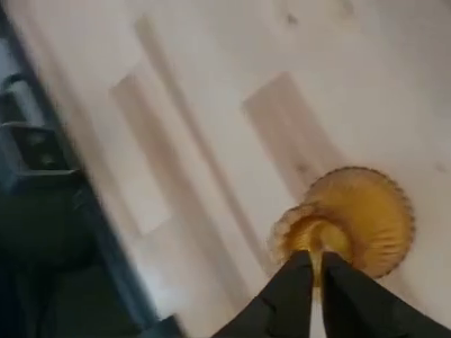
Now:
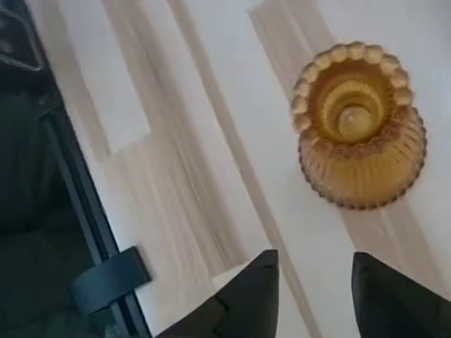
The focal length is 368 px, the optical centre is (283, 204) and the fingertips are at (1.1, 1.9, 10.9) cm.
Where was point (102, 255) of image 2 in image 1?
[149, 323]
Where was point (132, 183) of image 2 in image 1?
[162, 260]
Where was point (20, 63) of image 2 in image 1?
[59, 171]
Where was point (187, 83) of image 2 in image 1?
[196, 172]
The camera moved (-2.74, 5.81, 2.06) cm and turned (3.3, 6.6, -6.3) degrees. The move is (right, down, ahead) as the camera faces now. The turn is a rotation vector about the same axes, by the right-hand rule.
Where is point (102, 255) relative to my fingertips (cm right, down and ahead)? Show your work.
In image 1: (149, 323)
Lens distortion: small
Without the rotation = (149, 323) rotated by (-3.3, -6.6, 6.3) degrees = (81, 335)
Parallax in y = 335 − 255 = 80 px
Pixels from centre = 335 − 204 = 131 px
Depth = (focal length × move down − pixels from centre × move ahead) / parallax = (368 × 5.81 − 131 × 2.06) / 80 = (2138.08 − 269.86) / 80 = 1868.22 / 80 = 23.4 cm
Right of the camera = (x − centre x) × depth / focal length = (102 − 283) × 23.4 / 368 = -11.5 cm
Down from the camera = (y − centre y) × depth / focal length = (255 − 204) × 23.4 / 368 = 3.2 cm
Offset = (right, down, depth) − fingertips = (-11.5, 3.2, 23.4) − (1.1, 1.9, 10.9) = (-12.6, 1.3, 12.5) cm
Between the fingers? no
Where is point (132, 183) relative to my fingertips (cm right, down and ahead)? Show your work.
In image 1: (162, 260)
Lens distortion: small
Without the rotation = (162, 260) rotated by (-3.3, -6.6, 6.3) degrees = (104, 268)
Parallax in y = 268 − 183 = 85 px
Pixels from centre = 268 − 204 = 64 px
Depth = (focal length × move down − pixels from centre × move ahead) / parallax = (368 × 5.81 − 64 × 2.06) / 85 = (2138.08 − 131.84) / 85 = 2006.24 / 85 = 23.6 cm
Right of the camera = (x − centre x) × depth / focal length = (132 − 283) × 23.6 / 368 = -9.7 cm
Down from the camera = (y − centre y) × depth / focal length = (183 − 204) × 23.6 / 368 = -1.3 cm
Offset = (right, down, depth) − fingertips = (-9.7, -1.3, 23.6) − (1.1, 1.9, 10.9) = (-10.8, -3.2, 12.7) cm
Between the fingers? no
